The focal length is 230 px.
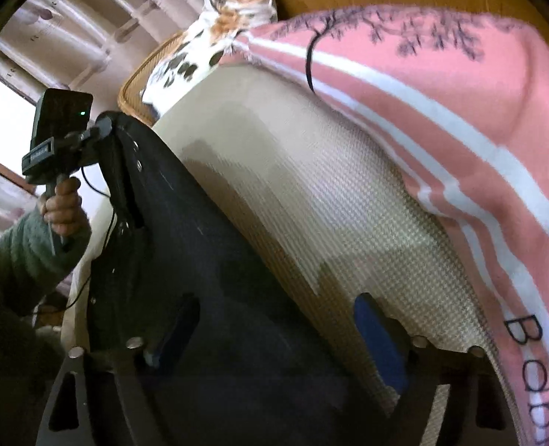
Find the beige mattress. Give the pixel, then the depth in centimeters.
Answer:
(314, 204), 14.5 centimeters

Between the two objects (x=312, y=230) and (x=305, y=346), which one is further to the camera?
(x=312, y=230)

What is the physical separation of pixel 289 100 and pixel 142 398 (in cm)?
24.1

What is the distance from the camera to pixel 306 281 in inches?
5.01

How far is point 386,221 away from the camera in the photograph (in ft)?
0.381

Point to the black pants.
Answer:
(218, 286)

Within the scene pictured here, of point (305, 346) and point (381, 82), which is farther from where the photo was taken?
point (305, 346)

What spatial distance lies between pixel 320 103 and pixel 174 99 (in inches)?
17.46

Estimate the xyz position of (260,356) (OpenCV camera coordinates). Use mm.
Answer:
(-8, 74, 111)

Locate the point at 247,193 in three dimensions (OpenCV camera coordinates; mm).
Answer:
(-21, -24, 181)

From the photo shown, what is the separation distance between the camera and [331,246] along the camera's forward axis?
0.422 ft

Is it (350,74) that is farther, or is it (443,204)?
(350,74)

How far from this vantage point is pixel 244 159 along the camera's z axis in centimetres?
20.2

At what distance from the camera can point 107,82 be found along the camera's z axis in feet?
2.118

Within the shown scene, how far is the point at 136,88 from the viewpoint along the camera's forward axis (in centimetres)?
66.2

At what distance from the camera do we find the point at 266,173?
0.179m

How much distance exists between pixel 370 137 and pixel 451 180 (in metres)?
0.087

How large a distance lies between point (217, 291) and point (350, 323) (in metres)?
0.084

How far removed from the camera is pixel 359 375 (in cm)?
9.1

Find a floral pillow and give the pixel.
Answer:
(218, 26)
